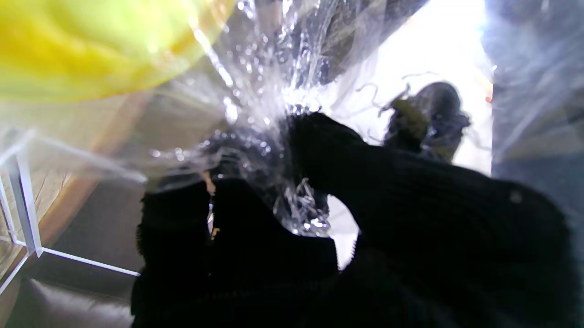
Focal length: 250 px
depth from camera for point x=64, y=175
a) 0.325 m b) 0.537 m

a

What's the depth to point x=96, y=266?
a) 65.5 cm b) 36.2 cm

b

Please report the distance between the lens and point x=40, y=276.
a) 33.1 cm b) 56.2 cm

a

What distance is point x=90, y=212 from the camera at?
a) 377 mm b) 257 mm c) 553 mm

a

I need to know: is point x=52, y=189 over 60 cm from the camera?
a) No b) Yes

a

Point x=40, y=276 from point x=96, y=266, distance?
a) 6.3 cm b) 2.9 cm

a

